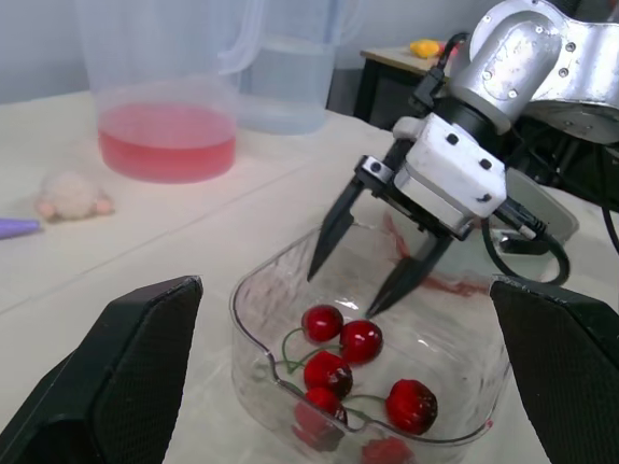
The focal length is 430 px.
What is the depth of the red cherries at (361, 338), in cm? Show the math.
Real size ≈ 3.0 cm
Edges: (361, 320), (361, 364)
Size in the image = 364 - 320 = 44 px
Depth = focal length × real size / size in the image = 430 × 3.0 / 44 = 29.3 cm
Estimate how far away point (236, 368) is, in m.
0.261
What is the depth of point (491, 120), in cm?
23.0
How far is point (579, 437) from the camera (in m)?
0.069
